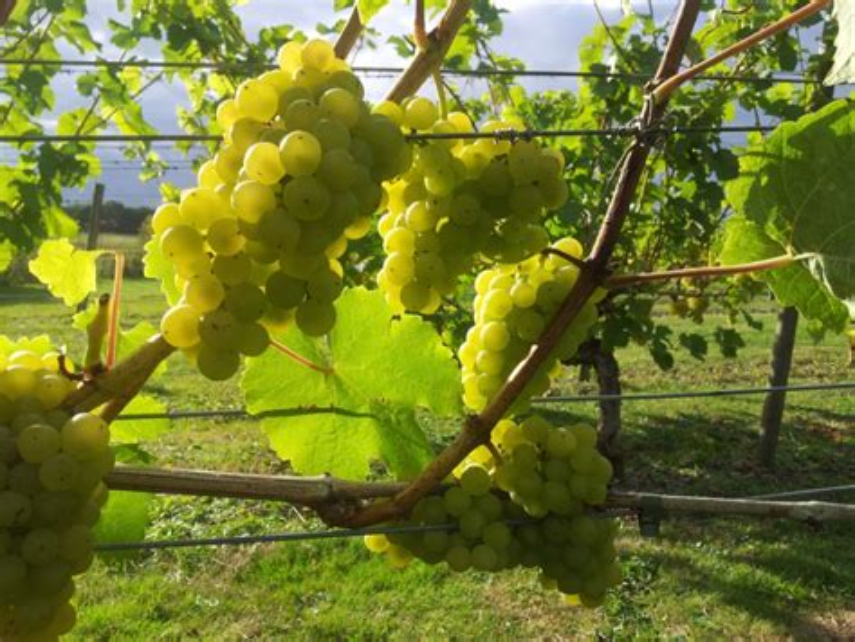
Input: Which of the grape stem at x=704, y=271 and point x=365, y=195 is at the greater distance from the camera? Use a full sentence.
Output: Of the grape stem at x=704, y=271 and point x=365, y=195, the one sitting further away is the grape stem at x=704, y=271.
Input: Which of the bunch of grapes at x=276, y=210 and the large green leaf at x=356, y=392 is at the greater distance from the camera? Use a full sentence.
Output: Of the bunch of grapes at x=276, y=210 and the large green leaf at x=356, y=392, the one sitting further away is the large green leaf.
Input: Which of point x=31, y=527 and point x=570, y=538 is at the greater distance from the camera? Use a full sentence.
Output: Of point x=31, y=527 and point x=570, y=538, the one sitting further away is point x=570, y=538.
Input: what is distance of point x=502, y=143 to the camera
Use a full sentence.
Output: The estimated depth of point x=502, y=143 from the camera is 545 mm.
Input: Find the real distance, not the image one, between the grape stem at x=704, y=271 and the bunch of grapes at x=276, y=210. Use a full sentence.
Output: The bunch of grapes at x=276, y=210 lies at a distance from the grape stem at x=704, y=271 of about 192 mm.
